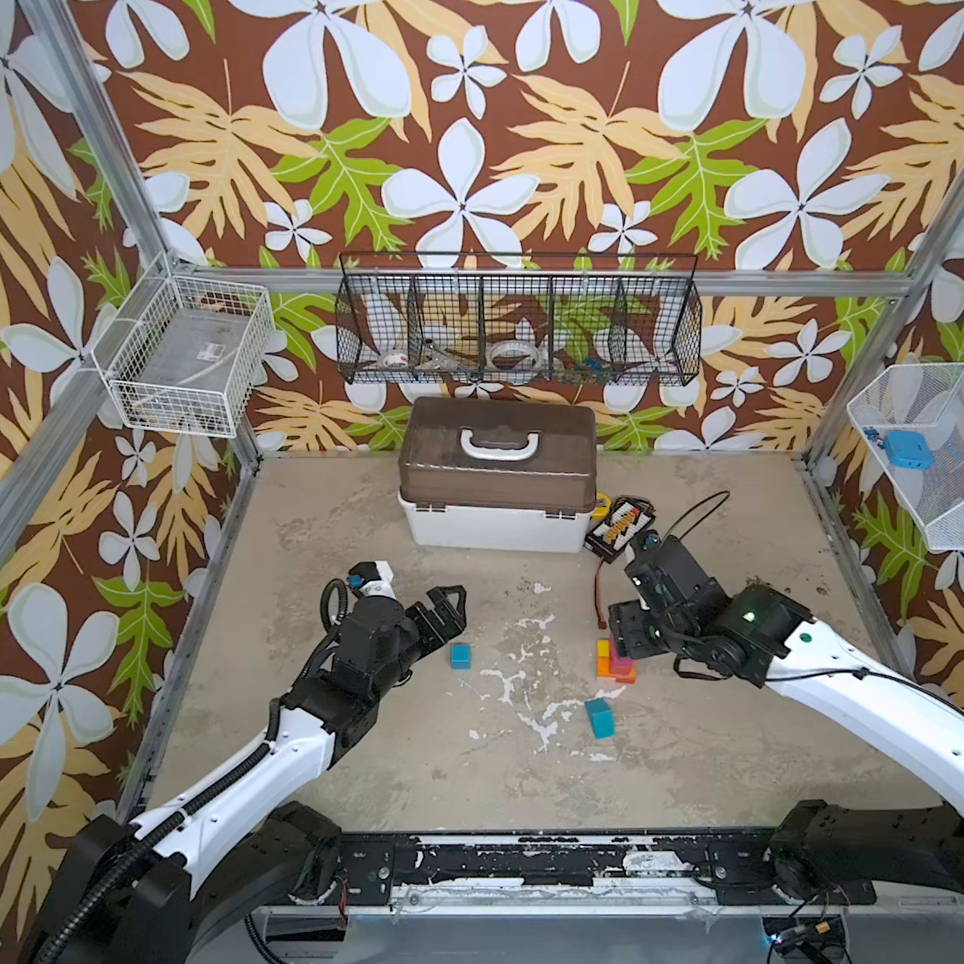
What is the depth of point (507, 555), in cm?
107.1
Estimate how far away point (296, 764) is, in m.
0.539
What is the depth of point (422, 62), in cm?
73.3
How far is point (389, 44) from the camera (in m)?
0.721
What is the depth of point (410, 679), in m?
0.740
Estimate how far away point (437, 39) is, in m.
0.714
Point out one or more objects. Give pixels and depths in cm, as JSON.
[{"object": "black wire basket", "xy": [414, 316], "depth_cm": 98.0}, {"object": "red black cable", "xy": [600, 564], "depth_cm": 105.0}, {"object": "teal rectangular block", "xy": [601, 716], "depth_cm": 87.7}, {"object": "black base rail", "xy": [671, 868], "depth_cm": 76.5}, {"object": "white box with brown lid", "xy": [473, 473], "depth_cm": 90.8}, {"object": "blue device in basket", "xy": [906, 449], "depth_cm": 87.4}]
